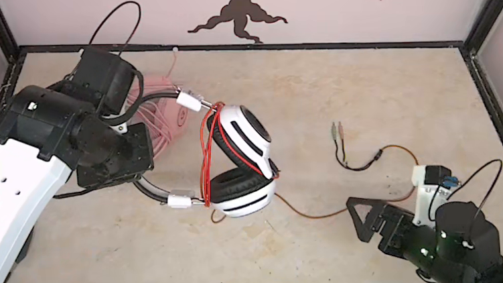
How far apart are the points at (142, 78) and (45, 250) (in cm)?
50.4
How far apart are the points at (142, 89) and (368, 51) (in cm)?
80.1
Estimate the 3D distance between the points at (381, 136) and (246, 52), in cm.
38.9
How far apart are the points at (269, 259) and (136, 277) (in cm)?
24.4
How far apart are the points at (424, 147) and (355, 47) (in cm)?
32.9
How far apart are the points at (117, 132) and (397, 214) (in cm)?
40.9
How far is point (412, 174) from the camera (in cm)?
73.1
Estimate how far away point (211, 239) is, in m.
0.921
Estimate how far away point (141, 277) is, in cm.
88.1
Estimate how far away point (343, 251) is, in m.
0.906
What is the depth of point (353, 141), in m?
1.054
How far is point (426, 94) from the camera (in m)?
1.144
